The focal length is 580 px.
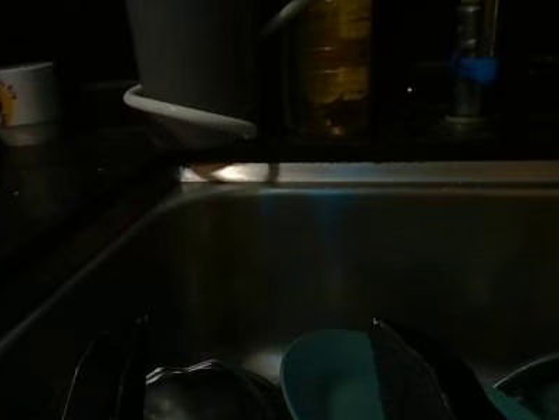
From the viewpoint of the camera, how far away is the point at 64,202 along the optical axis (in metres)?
0.394

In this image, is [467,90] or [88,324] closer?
[88,324]

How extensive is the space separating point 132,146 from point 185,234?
0.408 feet

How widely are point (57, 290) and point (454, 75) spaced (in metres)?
0.349

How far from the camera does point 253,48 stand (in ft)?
1.644

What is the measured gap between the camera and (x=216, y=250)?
482 mm

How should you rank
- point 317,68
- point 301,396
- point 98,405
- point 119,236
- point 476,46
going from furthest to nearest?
point 317,68, point 476,46, point 119,236, point 301,396, point 98,405

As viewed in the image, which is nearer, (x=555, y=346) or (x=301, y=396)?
(x=301, y=396)

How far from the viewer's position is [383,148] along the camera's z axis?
0.495m

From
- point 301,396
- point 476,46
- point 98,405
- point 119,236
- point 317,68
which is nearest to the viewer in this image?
point 98,405

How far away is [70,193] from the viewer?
41.1cm

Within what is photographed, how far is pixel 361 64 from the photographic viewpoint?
51.8 cm

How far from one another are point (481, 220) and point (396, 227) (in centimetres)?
6.3

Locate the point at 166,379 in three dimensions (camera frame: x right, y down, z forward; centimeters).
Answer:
(-6.9, 10.4, 34.1)

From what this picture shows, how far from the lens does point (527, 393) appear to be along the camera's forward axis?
0.405 metres

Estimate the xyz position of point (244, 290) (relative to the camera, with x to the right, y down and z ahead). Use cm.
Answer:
(-3.1, 7.0, 49.7)

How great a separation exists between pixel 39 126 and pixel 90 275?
11.00 inches

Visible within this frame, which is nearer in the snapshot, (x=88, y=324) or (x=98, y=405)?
(x=98, y=405)

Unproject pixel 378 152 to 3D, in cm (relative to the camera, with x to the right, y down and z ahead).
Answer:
(8.0, -4.7, 49.5)

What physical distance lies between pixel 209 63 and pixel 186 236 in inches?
5.68

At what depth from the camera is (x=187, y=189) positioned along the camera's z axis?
498 millimetres

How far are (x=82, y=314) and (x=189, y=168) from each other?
202 mm

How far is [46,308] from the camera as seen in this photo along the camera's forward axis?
1.015ft
